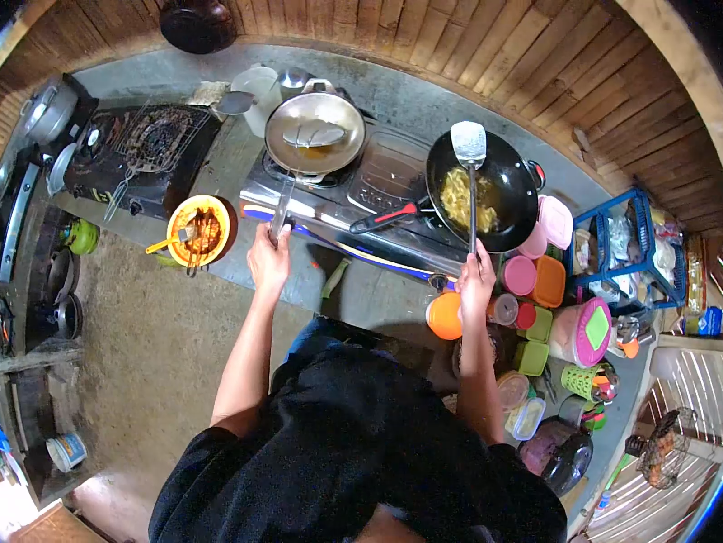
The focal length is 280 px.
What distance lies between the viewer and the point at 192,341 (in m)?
1.31

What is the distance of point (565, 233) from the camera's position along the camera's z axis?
29.87 inches

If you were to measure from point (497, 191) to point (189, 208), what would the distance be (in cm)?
88.3

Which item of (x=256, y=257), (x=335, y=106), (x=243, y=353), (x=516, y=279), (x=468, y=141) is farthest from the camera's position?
(x=516, y=279)

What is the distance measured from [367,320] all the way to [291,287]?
230 millimetres

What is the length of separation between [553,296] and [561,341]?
148 millimetres

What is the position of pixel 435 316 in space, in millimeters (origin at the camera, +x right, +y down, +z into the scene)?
(195, 117, 704)

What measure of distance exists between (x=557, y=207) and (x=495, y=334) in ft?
1.58

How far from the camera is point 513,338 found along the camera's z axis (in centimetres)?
75.4

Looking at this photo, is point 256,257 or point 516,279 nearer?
point 256,257

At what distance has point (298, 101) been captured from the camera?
578 millimetres

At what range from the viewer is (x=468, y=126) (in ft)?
1.61

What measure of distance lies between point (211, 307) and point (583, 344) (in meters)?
1.64

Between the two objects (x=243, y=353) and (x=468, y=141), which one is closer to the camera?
(x=243, y=353)

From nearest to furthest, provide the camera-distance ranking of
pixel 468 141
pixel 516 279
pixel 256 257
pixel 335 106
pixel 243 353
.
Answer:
pixel 243 353
pixel 256 257
pixel 468 141
pixel 335 106
pixel 516 279

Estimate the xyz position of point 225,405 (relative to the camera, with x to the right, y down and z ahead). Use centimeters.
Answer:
(-20.0, 19.7, 33.9)

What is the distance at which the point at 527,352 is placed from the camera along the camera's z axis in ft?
2.41

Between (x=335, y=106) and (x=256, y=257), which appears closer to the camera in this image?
(x=256, y=257)

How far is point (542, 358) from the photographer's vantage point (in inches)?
28.66

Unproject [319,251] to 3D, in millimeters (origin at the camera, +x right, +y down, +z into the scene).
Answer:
(-117, -55, 760)

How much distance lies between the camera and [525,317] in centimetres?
70.9

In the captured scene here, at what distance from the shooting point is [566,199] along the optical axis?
29.63 inches

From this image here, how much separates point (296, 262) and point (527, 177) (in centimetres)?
68.5
